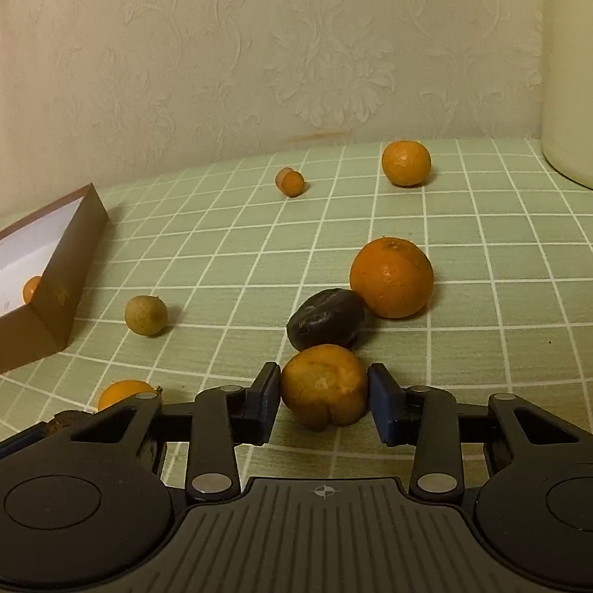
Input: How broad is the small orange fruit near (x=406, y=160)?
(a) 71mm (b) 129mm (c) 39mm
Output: c
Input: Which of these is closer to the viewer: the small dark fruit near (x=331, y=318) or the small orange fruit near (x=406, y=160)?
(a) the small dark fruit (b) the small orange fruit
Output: a
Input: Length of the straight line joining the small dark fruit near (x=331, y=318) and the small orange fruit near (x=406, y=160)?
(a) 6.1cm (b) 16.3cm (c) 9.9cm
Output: b
